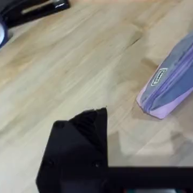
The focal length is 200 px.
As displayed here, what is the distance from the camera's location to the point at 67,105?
0.426 metres

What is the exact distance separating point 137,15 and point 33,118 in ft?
1.131

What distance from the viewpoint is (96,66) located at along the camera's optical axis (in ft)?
1.469

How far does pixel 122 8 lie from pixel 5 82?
1.105 feet

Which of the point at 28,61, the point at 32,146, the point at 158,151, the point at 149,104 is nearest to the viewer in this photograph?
the point at 149,104

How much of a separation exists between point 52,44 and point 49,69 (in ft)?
0.230

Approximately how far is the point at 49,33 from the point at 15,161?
12.21 inches

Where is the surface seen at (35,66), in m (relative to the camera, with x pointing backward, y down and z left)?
(-0.476, -0.071, 0.144)

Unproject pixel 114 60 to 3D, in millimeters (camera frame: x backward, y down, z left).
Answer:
(-445, -83, -43)

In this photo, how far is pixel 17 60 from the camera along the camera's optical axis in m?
0.490

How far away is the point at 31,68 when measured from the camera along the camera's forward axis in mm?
475

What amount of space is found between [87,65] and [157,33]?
17.9cm

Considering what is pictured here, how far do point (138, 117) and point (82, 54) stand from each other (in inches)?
7.77

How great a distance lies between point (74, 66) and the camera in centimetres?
45.8

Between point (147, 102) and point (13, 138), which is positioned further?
point (13, 138)

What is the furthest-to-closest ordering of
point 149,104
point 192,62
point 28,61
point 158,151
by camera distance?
point 28,61 → point 158,151 → point 149,104 → point 192,62

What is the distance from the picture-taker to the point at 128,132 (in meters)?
0.384

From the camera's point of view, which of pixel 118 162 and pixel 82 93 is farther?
pixel 82 93

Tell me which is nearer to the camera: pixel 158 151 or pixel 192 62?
pixel 192 62

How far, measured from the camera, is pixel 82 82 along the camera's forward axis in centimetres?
44.0

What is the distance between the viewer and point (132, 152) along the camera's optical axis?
14.55 inches

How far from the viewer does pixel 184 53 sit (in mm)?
319

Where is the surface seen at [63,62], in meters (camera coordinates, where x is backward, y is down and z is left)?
(-0.466, -0.079, 0.077)
